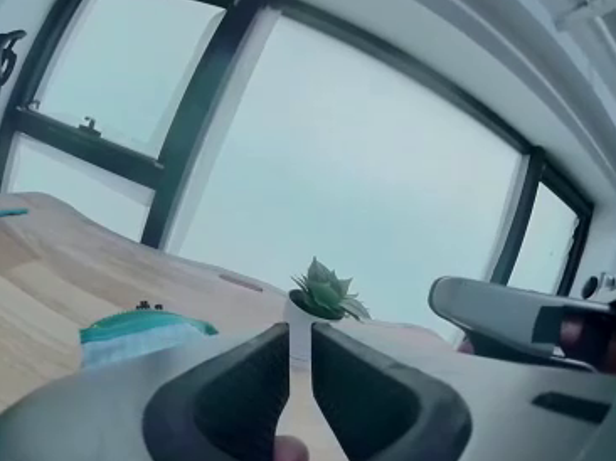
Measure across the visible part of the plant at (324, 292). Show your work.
Actual span ≈ 13.9 cm
Edge pixels: (297, 276), (364, 317)
Span in the image = √((364 - 297)² + (317 - 276)²) = 79 px
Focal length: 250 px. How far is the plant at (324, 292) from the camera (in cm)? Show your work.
Distance from the camera = focal length · actual span / span in the image = 250 · 13.9 / 79 = 44.0 cm
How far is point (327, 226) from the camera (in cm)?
105.4
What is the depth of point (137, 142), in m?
0.919
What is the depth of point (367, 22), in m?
0.902
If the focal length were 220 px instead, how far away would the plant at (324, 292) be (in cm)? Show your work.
Distance from the camera = focal length · actual span / span in the image = 220 · 13.9 / 79 = 38.7 cm
